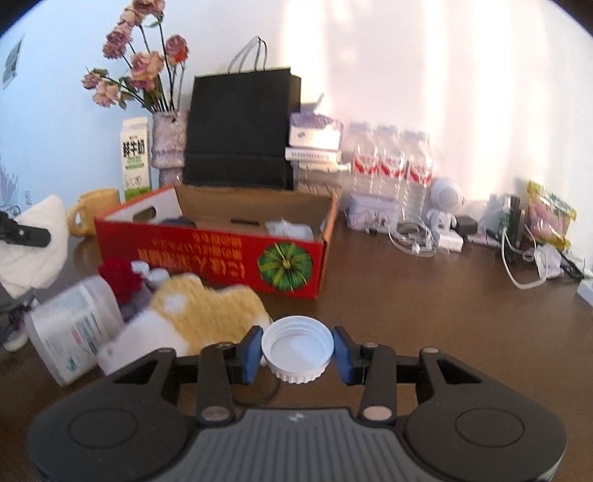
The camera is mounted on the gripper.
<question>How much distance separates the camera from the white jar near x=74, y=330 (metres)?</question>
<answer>About 0.153 m</answer>
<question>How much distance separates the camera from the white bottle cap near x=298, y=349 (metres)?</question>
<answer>About 0.130 m</answer>
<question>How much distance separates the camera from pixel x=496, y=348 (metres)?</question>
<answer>About 0.241 m</answer>
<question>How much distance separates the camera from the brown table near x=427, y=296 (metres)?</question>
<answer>About 0.335 m</answer>
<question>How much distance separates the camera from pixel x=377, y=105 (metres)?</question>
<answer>About 0.552 m</answer>
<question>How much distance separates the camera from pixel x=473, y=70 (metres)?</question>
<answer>About 0.444 m</answer>
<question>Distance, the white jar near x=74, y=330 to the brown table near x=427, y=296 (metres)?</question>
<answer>About 0.385 m</answer>
